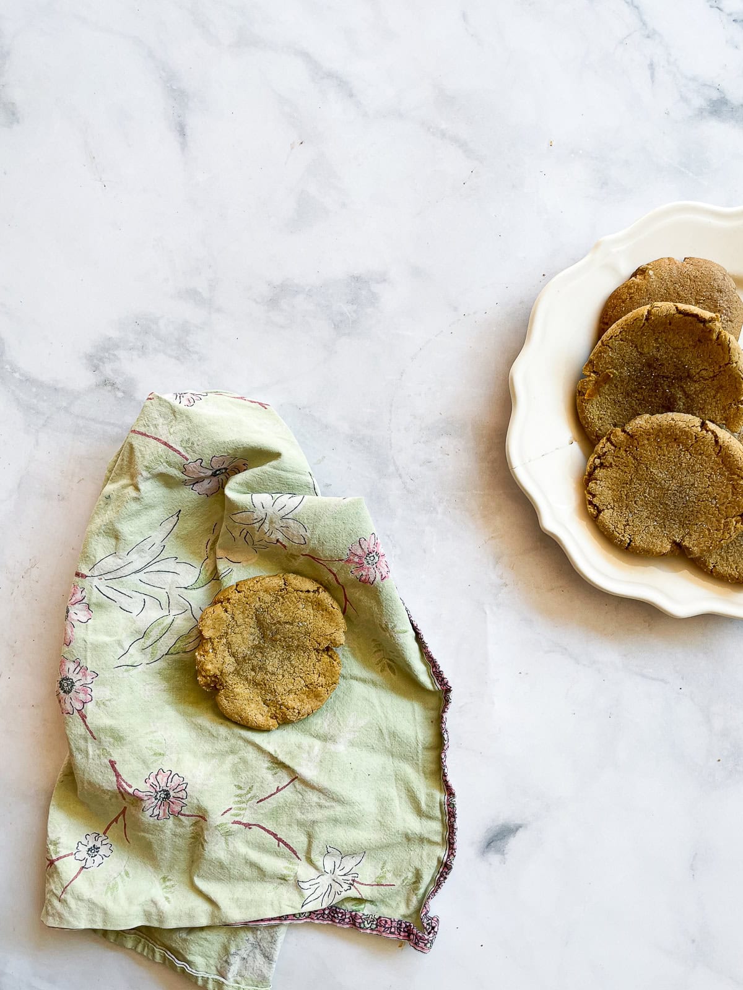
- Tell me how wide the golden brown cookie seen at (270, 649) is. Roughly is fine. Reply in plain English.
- Something like 8 cm.
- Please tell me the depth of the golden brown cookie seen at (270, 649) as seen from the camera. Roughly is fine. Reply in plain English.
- The golden brown cookie seen at (270, 649) sits about 51 cm away.
